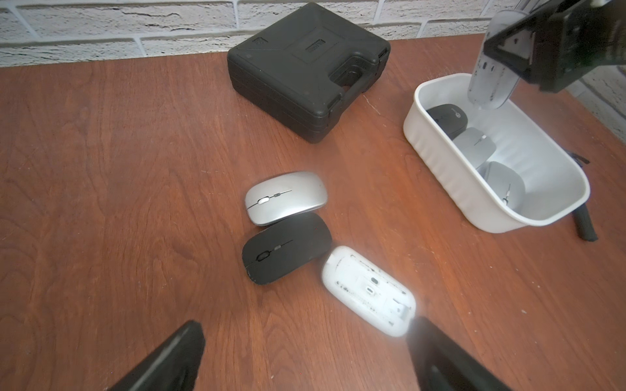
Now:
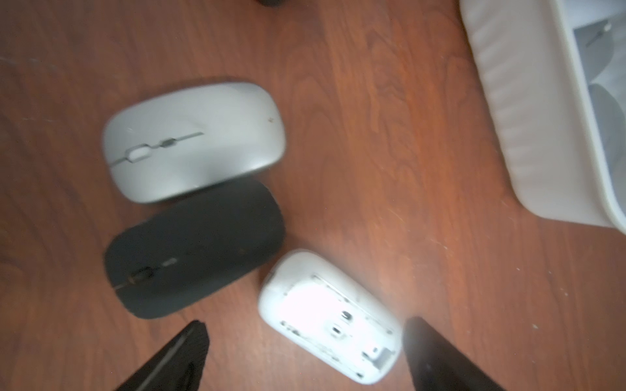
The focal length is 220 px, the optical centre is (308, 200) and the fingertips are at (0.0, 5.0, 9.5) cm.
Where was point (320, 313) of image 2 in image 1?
[358, 278]
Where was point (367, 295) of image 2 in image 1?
[385, 272]
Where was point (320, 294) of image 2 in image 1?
[356, 266]
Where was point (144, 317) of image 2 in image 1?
[260, 283]
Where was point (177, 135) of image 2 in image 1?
[281, 191]
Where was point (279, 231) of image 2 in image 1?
[329, 237]
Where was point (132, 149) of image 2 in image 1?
[260, 199]
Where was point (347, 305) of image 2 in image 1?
[373, 273]
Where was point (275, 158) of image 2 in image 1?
[323, 202]
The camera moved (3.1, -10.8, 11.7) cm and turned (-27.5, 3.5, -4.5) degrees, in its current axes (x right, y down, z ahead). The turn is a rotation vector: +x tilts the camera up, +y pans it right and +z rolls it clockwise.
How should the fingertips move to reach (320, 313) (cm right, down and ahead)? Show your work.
In image 1: (358, 278)
Lens distortion: small
Corrected for the turn = (358, 278) rotated by (27.5, -3.5, 4.5) degrees = (340, 172)
Parallax in y = 172 - 313 = -141 px
Pixels from centre = 172 - 200 = -28 px
Depth = (focal length * move down - pixels from centre * move ahead) / parallax = (220 * (-10.8) - (-28) * 11.7) / (-141) = (-2376 - (-327.6)) / (-141) = -2048.4 / (-141) = 14.5 cm
Right of the camera: about 0.8 cm
Down from the camera: about 7.0 cm
From the fingertips = (right, down, depth) - fingertips = (0.8, 7.0, 14.5) - (0.0, 5.0, 9.5) = (0.8, 2.0, 5.0) cm
If I closed now, would that point be between the fingertips? no
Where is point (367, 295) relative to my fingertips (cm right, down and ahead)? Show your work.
In image 1: (385, 272)
Lens distortion: small
Corrected for the turn = (385, 272) rotated by (27.5, -3.5, 4.5) degrees = (366, 168)
Parallax in y = 168 - 295 = -127 px
Pixels from centre = 168 - 200 = -32 px
Depth = (focal length * move down - pixels from centre * move ahead) / parallax = (220 * (-10.8) - (-32) * 11.7) / (-127) = (-2376 - (-374.4)) / (-127) = -2001.6 / (-127) = 15.8 cm
Right of the camera: about 4.2 cm
Down from the camera: about 6.4 cm
From the fingertips = (right, down, depth) - fingertips = (4.2, 6.4, 15.8) - (0.0, 5.0, 9.5) = (4.2, 1.4, 6.3) cm
If I closed now, would that point be between the fingertips? no
